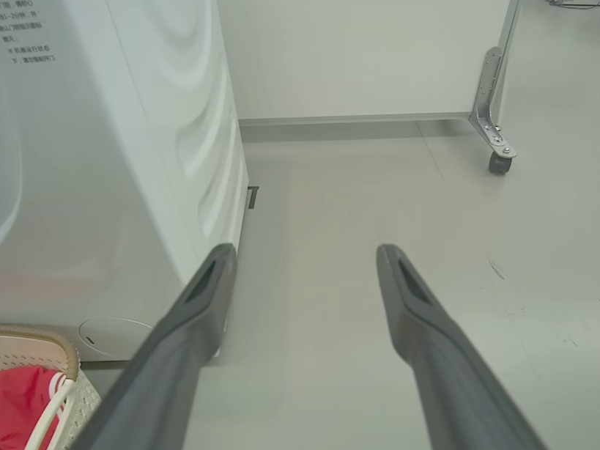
[INFO] distance camera to the caster wheel at x=497, y=163: 79.7cm
[INFO] straight-line distance the caster wheel at x=497, y=163 to point x=444, y=349: 83.8cm
[INFO] point x=227, y=207 to point x=431, y=188 dist: 45.5cm
[INFO] point x=538, y=61 observed depth: 143.6cm
